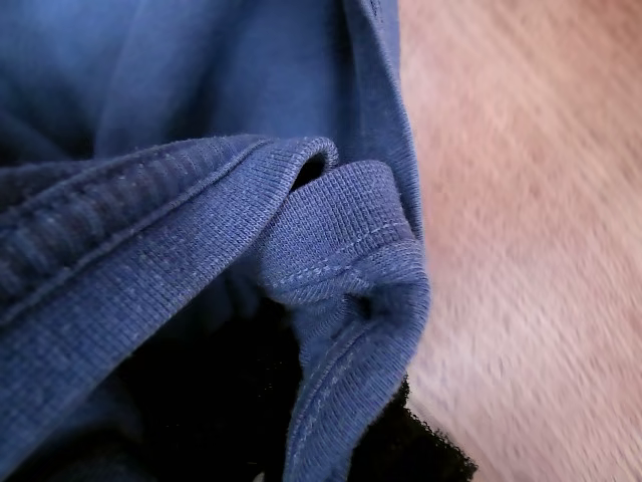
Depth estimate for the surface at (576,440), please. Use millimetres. 99 mm
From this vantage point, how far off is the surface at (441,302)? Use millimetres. 104 mm
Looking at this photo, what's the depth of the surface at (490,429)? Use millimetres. 100 mm
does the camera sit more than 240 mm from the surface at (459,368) no
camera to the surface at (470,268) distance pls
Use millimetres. 105 mm
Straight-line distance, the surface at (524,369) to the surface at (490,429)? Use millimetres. 20 mm
